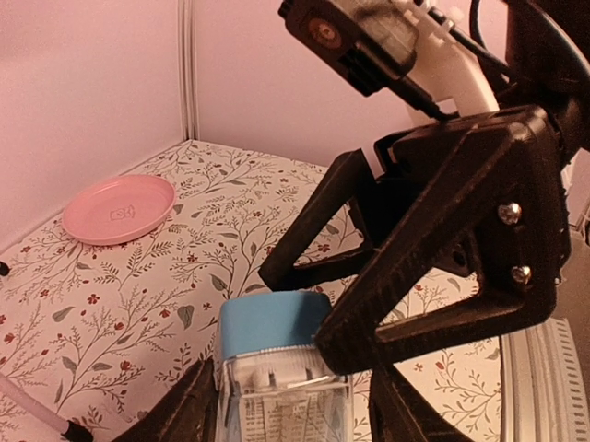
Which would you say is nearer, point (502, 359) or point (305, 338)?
point (305, 338)

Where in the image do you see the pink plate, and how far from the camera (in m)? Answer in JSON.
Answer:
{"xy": [118, 207], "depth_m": 0.479}

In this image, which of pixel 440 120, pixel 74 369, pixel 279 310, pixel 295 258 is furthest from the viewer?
pixel 74 369

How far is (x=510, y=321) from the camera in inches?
2.97

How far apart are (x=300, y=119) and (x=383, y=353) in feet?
2.153

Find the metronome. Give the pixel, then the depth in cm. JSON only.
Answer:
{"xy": [272, 324], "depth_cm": 8.7}

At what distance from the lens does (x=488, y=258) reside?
0.082 m

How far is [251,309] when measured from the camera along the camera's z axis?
9.1 cm

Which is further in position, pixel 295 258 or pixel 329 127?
pixel 329 127

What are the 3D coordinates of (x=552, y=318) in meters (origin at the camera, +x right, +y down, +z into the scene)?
(0.367, 0.143, 0.321)

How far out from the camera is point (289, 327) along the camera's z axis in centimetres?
8.7

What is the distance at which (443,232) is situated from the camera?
71 millimetres

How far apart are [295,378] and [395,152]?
100 mm

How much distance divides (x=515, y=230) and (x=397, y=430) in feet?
0.207

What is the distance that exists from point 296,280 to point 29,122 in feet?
1.747

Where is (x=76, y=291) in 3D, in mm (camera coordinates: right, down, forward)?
(-273, 95, 328)

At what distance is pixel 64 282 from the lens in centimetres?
33.6

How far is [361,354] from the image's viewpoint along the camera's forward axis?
7.6 cm

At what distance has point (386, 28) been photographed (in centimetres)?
9.2
